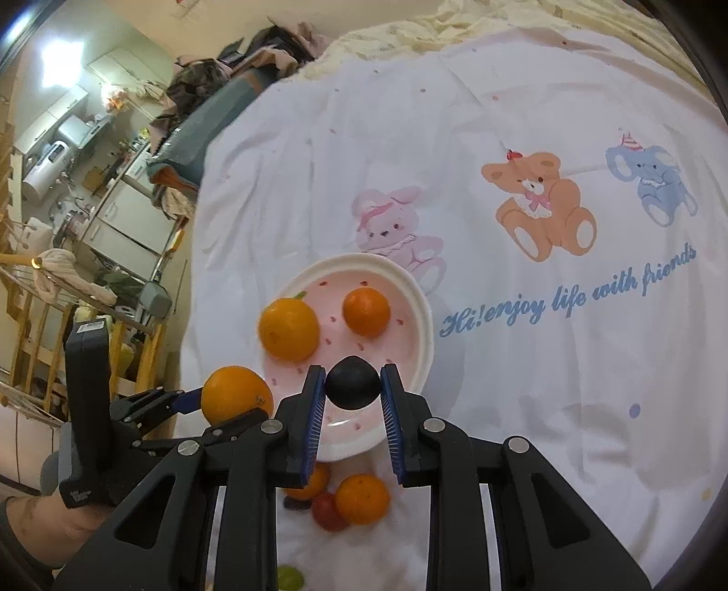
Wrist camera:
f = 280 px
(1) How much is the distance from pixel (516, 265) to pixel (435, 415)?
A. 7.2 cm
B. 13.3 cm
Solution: B. 13.3 cm
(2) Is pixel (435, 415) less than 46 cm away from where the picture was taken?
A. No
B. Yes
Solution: B. Yes
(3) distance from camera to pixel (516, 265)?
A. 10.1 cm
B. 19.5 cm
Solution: B. 19.5 cm
